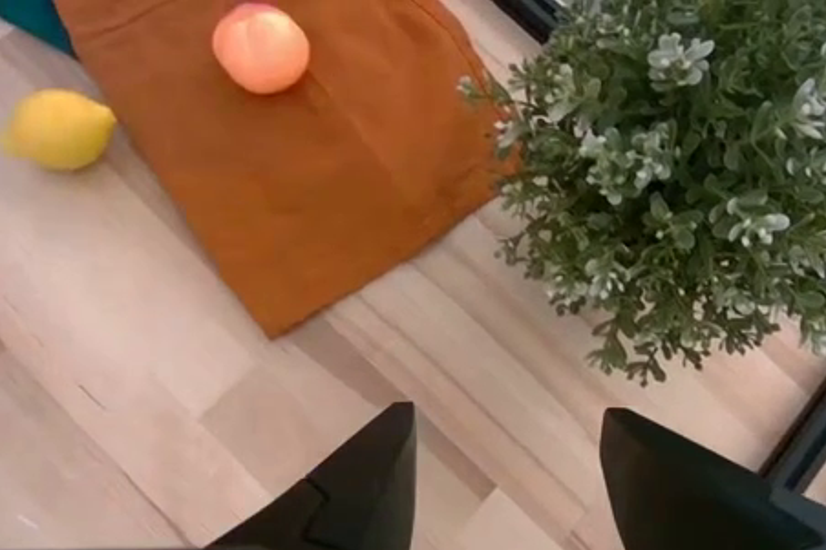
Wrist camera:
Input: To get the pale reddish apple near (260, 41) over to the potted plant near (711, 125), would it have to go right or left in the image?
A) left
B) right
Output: B)
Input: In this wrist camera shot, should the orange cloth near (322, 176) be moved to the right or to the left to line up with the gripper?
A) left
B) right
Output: B)
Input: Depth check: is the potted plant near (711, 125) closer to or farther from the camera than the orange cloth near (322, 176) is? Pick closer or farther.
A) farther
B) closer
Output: B)
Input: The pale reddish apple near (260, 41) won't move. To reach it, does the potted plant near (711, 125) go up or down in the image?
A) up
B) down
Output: A)
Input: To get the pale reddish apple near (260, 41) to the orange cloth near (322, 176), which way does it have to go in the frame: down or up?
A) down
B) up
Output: A)
